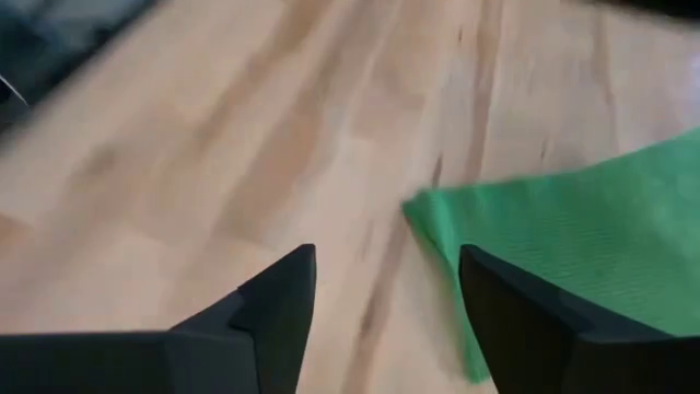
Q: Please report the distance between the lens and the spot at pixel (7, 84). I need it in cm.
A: 19.7cm
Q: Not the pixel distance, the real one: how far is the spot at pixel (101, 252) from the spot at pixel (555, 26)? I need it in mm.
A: 369mm
